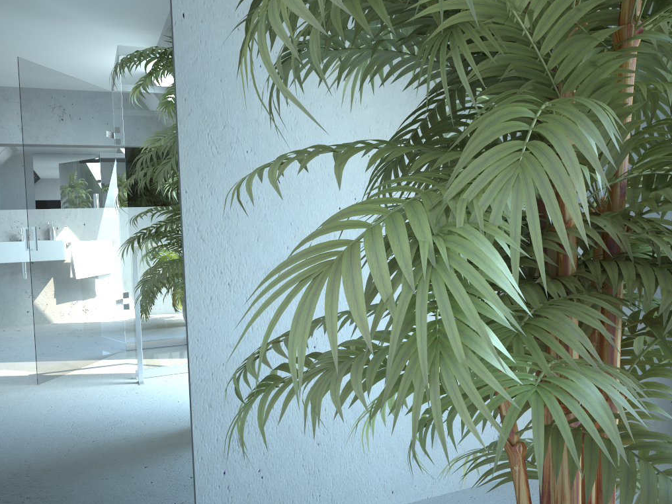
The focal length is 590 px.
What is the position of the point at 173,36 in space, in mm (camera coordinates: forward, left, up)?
(1628, 451, 597)

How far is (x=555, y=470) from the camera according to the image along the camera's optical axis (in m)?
0.68

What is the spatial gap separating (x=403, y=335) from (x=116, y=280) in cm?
126

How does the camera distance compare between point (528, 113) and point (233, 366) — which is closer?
point (528, 113)

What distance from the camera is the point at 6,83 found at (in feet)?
4.88

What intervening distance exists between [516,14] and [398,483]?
1.68 m

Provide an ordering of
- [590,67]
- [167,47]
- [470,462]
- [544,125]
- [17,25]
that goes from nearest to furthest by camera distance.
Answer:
1. [544,125]
2. [590,67]
3. [17,25]
4. [167,47]
5. [470,462]

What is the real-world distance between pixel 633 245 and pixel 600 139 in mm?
463

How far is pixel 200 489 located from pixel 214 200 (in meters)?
0.83

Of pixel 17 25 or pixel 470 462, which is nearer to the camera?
pixel 17 25

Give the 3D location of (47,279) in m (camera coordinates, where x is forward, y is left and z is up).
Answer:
(1.54, 0.76, -0.07)

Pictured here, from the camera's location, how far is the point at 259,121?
173 cm

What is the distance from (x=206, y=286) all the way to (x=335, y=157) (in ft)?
3.13

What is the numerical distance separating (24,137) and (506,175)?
1.37 m

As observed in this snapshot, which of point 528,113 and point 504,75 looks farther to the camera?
point 504,75

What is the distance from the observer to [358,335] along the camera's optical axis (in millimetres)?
1878

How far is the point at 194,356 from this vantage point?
5.49 feet

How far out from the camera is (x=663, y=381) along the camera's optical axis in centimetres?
243

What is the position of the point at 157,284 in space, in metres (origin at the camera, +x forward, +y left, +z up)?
(1.65, 0.50, -0.09)

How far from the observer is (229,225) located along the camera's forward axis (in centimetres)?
170

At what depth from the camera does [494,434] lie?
82.7 inches

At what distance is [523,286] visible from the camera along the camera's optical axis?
0.74 metres

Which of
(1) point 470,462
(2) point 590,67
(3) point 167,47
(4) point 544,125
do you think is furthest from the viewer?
(1) point 470,462
